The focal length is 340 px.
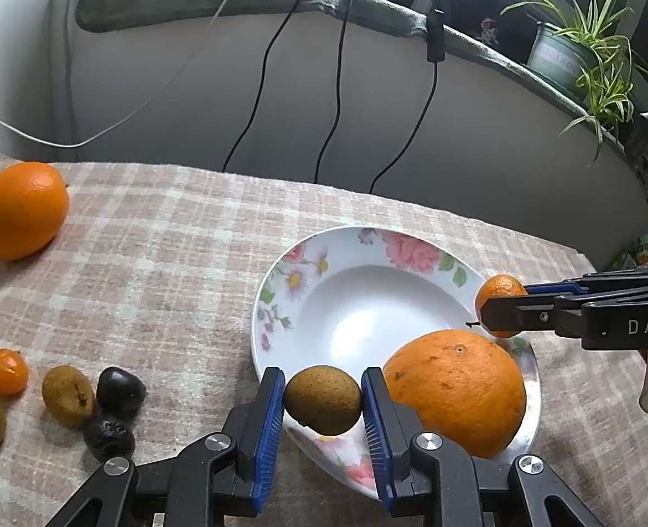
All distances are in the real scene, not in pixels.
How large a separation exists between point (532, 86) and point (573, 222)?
1.039 ft

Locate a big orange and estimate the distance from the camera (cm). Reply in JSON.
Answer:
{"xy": [457, 393], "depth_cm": 11.6}

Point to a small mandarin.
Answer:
[5,371]

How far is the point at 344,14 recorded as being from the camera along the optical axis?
0.307 meters

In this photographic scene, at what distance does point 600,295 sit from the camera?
0.369 ft

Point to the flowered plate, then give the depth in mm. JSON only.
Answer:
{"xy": [330, 265], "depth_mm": 209}

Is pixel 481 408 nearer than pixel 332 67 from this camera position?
Yes

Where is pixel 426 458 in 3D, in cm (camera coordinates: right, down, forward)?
(2.4, 4.5, 6.7)

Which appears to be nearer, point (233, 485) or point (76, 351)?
point (233, 485)

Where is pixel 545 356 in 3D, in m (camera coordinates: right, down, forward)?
(0.190, 0.075, 0.237)

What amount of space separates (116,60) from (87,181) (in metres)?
0.207

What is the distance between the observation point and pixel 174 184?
0.261m

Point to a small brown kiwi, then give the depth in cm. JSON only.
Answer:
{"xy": [325, 398], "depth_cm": 10.3}

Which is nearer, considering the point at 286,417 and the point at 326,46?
the point at 286,417

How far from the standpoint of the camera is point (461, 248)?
31.5 cm

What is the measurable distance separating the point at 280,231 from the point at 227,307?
8.5 cm

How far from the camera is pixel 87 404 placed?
0.379 feet

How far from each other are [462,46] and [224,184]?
33.6cm

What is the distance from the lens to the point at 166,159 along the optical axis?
1.383ft

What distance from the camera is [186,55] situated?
0.327 meters

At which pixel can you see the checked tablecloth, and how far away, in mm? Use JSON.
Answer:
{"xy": [175, 265], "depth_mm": 206}

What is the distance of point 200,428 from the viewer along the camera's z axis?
140 mm
